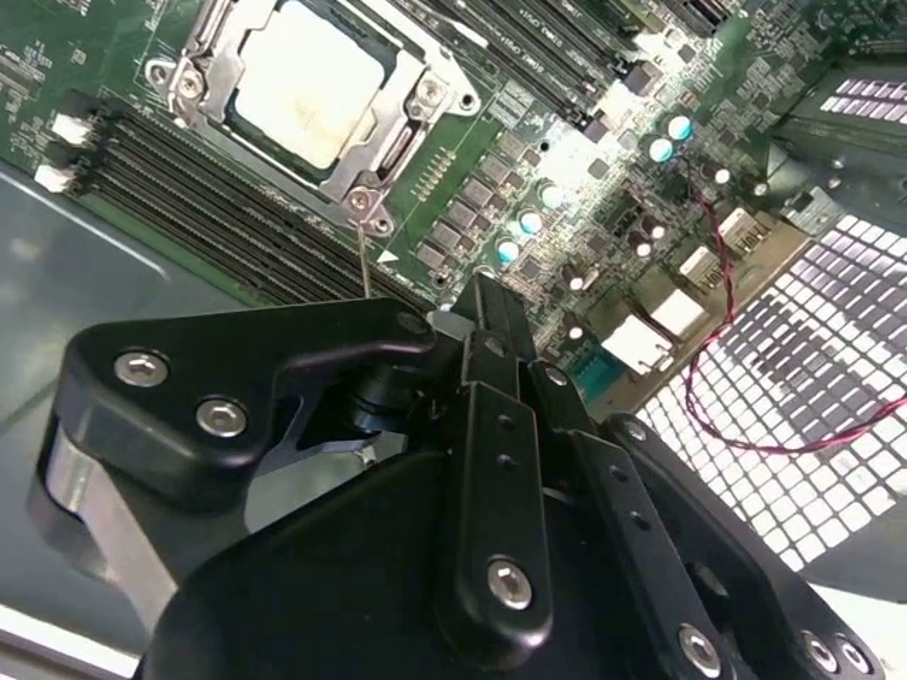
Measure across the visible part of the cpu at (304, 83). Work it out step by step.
Physical size ≈ 4.3 cm
Endpoints: (246, 46), (357, 118)
Size in pixels = √((357 - 246)² + (118 - 46)²) = 132 px
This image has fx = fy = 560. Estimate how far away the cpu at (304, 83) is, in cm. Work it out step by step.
Distance from the camera = focal length · physical size / size in pixels = 560 · 4.3 / 132 = 18.2 cm
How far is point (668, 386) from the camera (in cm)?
21.2
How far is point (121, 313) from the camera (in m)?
0.197
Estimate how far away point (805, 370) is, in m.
0.161
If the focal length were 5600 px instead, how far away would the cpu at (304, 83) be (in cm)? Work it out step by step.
Distance from the camera = focal length · physical size / size in pixels = 5600 · 4.3 / 132 = 182.4 cm
